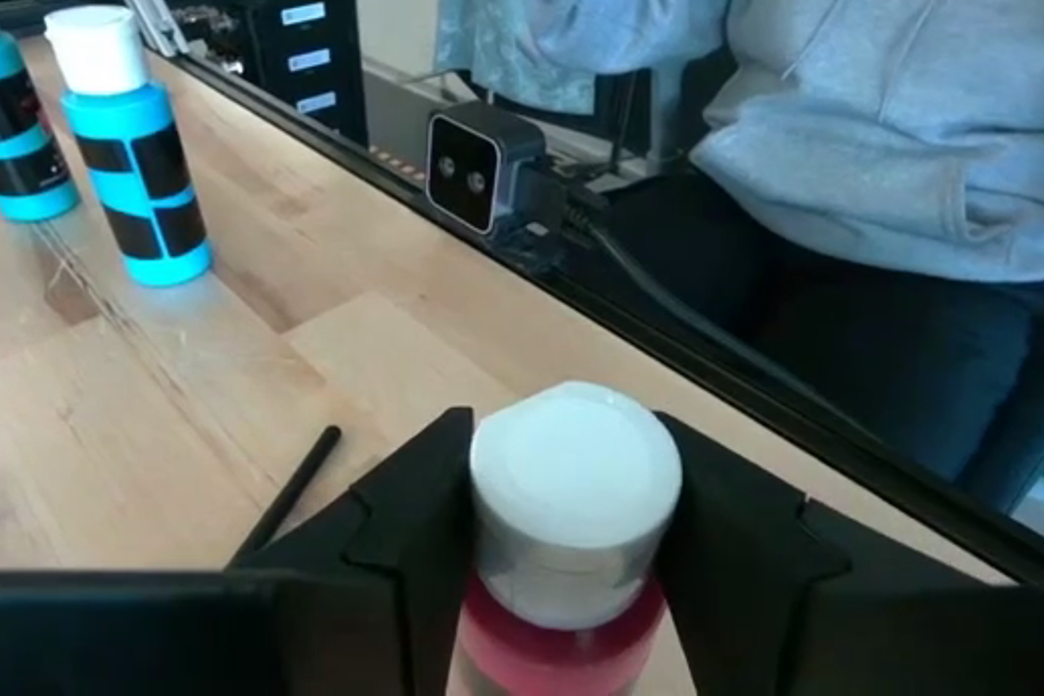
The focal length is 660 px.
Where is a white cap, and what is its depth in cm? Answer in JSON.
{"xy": [93, 31], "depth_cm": 20.6}
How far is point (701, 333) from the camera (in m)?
0.246
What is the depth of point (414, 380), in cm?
23.0
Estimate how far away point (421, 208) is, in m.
0.315
